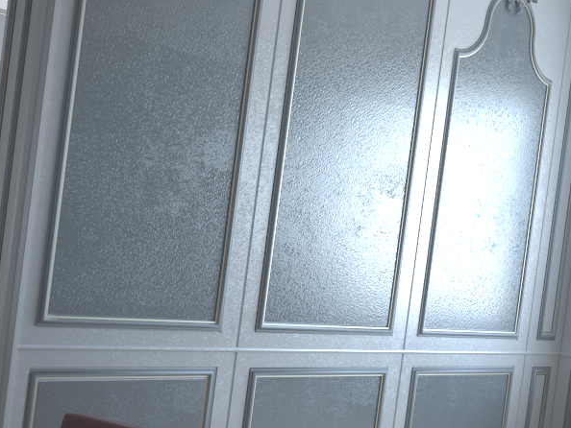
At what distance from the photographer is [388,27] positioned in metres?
4.01

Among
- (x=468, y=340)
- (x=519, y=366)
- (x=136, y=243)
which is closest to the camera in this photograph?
(x=136, y=243)

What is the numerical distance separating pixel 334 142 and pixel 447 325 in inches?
48.6

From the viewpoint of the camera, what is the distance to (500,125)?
15.0 feet

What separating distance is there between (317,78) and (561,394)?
2.55 metres

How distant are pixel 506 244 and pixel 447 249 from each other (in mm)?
474

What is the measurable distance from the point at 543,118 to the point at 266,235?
1987 millimetres

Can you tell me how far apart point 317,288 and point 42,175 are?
1.41 m

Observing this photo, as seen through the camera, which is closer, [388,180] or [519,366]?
[388,180]

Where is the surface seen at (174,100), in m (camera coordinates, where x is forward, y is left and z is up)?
(3.30, 0.43, 0.44)

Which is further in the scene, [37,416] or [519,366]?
[519,366]

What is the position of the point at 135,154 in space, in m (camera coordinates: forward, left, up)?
(3.21, 0.57, 0.22)

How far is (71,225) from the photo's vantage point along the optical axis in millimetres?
3060

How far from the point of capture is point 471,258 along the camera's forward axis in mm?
4513

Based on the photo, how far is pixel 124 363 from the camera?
3.24 meters

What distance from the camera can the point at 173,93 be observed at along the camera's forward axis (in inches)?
130

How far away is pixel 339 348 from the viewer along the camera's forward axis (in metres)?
3.96

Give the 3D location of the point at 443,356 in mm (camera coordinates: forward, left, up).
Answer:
(4434, -809, -734)

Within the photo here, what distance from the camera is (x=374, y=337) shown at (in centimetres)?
410

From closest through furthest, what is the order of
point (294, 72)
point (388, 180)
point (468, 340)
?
point (294, 72)
point (388, 180)
point (468, 340)

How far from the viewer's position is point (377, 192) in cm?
404

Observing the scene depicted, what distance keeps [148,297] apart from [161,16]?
3.54 feet

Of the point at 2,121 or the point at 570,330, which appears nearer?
the point at 2,121
